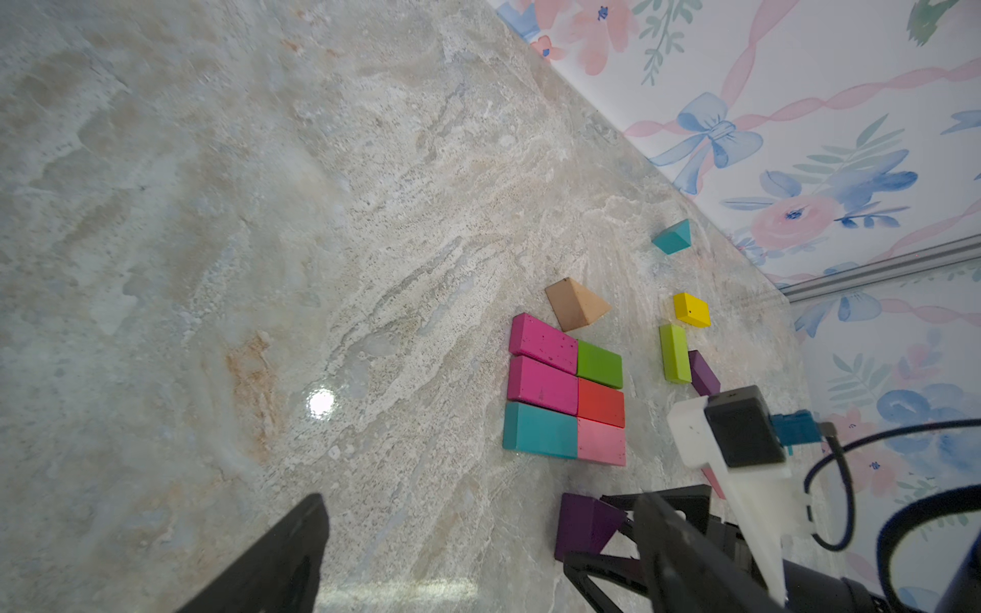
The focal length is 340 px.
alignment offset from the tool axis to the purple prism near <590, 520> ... Right: 7.4cm, down: 13.7cm
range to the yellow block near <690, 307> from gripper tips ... 42.4cm
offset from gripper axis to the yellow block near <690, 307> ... Right: 25.8cm, down: 10.1cm
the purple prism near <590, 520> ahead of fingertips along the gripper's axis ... 8.6cm
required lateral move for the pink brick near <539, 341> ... Right
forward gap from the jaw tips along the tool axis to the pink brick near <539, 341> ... 16.2cm
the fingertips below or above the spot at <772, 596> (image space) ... Above
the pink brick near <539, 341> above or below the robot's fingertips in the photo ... Above
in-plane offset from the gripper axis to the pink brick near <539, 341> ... Right: 4.3cm, down: 5.0cm
